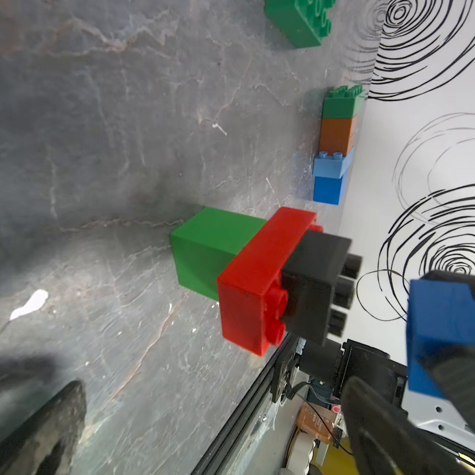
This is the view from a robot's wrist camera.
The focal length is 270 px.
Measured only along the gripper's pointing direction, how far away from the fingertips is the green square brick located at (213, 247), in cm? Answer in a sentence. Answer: Moving straight along its axis, the tool tip reaches the level of the green square brick located at (213, 247) after 4.3 centimeters.
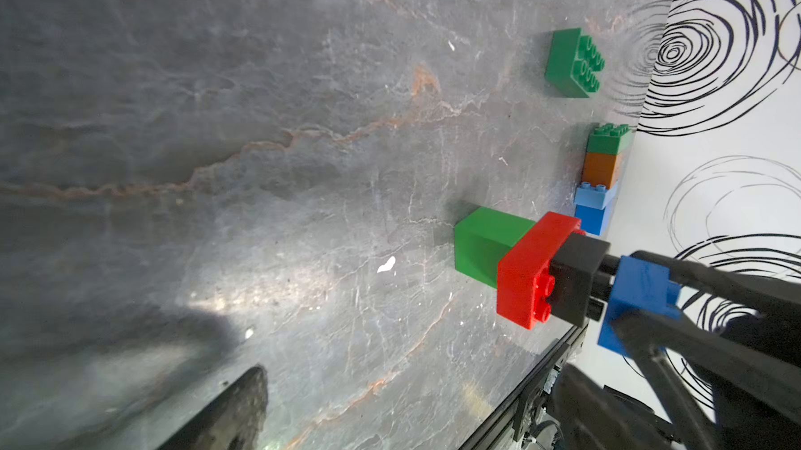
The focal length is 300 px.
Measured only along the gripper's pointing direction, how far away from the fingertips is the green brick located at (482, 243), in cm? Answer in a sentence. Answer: Moving straight along its axis, the tool tip reaches the level of the green brick located at (482, 243) after 8.4 centimeters.
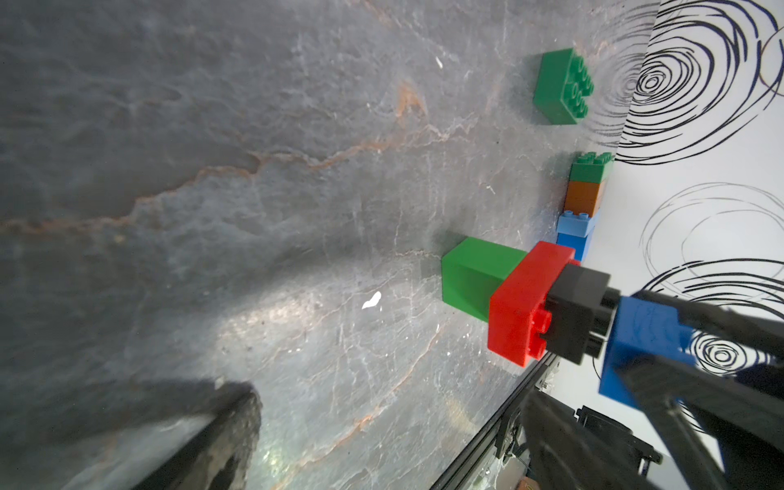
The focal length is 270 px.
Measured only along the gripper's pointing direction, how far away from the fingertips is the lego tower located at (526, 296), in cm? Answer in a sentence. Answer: Moving straight along its axis, the tool tip reaches the level of the lego tower located at (526, 296) after 4.2 centimeters.
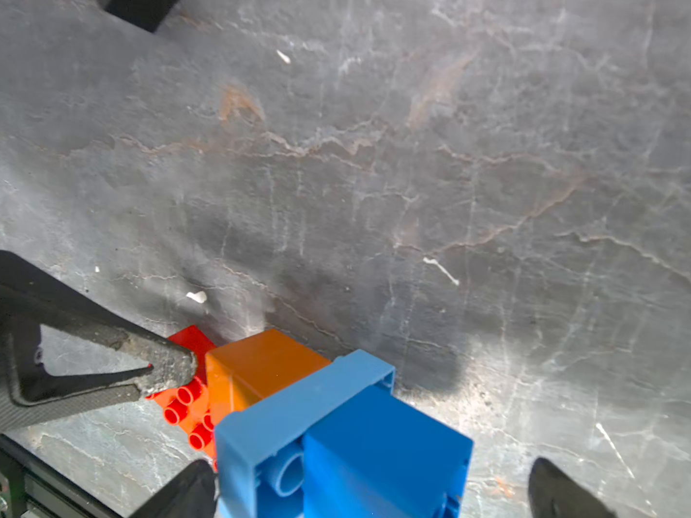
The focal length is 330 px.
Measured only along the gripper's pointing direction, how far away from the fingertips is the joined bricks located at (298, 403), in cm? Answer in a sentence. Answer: Moving straight along its axis, the tool tip reaches the level of the joined bricks located at (298, 403) after 1.5 centimeters.
